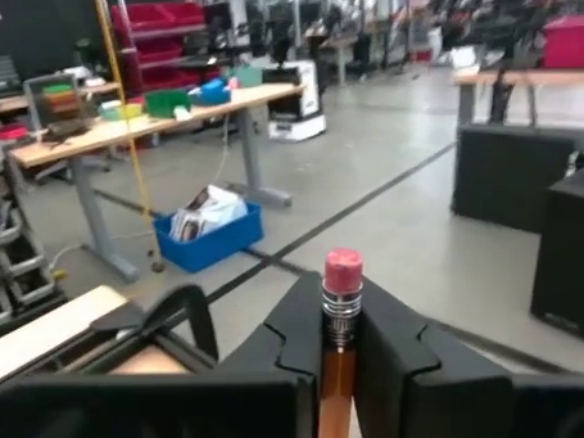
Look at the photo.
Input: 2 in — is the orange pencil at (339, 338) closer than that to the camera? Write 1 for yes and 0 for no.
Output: 0
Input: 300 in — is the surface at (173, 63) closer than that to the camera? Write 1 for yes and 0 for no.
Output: 1
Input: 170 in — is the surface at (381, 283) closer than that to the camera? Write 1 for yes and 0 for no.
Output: 1
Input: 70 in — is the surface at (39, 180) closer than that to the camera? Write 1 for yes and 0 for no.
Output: 0
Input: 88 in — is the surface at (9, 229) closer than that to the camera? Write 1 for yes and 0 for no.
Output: 1
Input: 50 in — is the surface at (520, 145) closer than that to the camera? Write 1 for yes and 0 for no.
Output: 0
